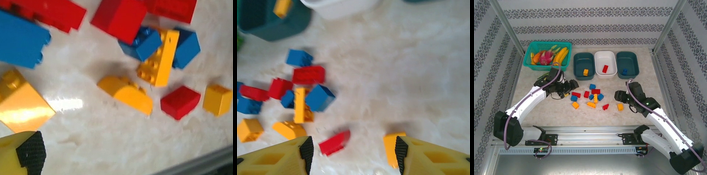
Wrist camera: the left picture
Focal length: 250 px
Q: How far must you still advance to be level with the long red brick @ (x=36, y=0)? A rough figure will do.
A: Approximately 10 centimetres.
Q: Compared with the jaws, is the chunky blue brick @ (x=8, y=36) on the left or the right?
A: The chunky blue brick @ (x=8, y=36)? left.
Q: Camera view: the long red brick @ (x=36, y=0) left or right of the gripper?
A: Should be left.
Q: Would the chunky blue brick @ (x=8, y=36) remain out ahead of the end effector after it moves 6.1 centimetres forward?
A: Yes
